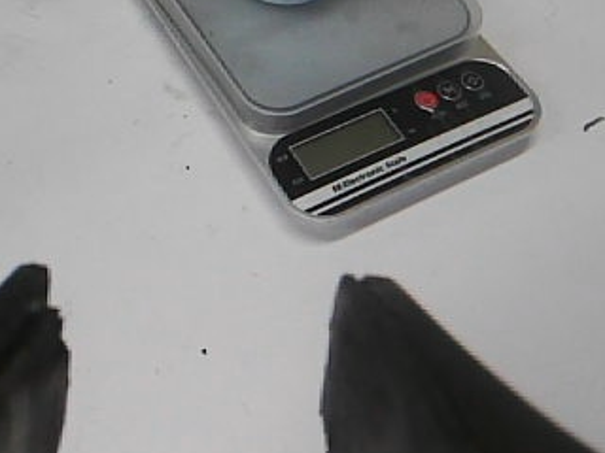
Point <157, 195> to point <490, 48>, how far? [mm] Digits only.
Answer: 192
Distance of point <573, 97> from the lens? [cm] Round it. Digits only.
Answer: 51
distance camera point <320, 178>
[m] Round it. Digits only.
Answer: 0.44
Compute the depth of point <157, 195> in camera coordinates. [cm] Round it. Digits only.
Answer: 45
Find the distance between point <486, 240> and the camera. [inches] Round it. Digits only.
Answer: 18
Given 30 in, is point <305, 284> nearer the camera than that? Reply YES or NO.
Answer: YES
